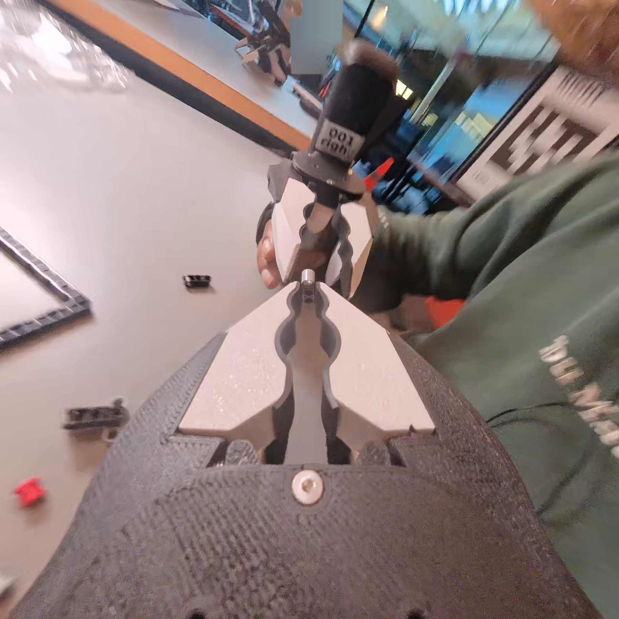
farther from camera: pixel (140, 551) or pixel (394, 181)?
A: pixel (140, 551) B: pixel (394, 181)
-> B
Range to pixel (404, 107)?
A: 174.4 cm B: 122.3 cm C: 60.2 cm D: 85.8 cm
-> B
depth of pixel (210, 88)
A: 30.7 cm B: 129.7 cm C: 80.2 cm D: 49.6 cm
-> D
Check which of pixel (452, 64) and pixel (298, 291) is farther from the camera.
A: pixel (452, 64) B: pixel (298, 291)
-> A
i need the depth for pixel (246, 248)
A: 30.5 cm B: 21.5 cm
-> A
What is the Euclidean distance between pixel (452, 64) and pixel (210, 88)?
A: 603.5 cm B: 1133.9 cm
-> A
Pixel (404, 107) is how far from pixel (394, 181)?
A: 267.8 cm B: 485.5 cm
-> A
